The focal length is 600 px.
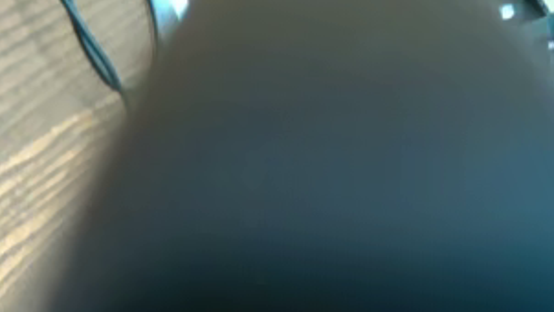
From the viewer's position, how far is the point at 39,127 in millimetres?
337

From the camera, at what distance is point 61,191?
0.347 metres

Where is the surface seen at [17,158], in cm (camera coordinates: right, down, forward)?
(-13.6, 0.2, 31.1)

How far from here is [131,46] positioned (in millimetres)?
498

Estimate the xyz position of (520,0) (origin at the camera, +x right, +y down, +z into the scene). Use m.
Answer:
(0.154, -0.098, 0.384)

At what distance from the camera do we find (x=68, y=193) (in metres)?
0.354

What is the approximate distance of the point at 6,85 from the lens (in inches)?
12.37

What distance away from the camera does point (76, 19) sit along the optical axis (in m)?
0.406

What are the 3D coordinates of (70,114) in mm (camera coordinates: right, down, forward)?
(-130, -26, 376)

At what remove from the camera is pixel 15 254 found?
29.2cm

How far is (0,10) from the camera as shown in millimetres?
326

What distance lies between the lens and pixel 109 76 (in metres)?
0.441
